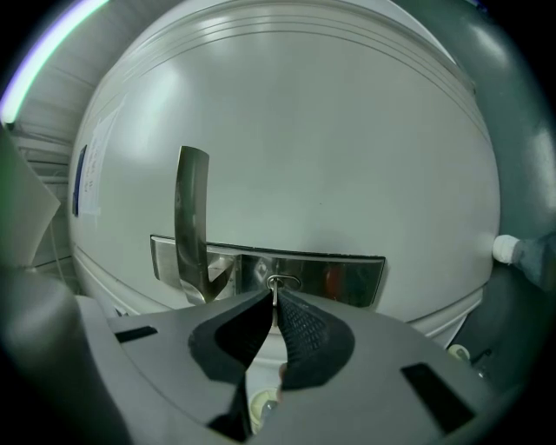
(1) From where this photo was taken, how far away is the point at x=254, y=229? Round it. Say it as you would aloud.
Solution: Fourteen centimetres
(2) Where in the image can you see the lever handle?
Solution: x=190, y=217
(3) I'm trying to figure out if the lock plate at x=339, y=276 or the point at x=201, y=166 is closer to the camera. Which?
Solution: The point at x=201, y=166
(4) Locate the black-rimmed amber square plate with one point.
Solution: Not in the image
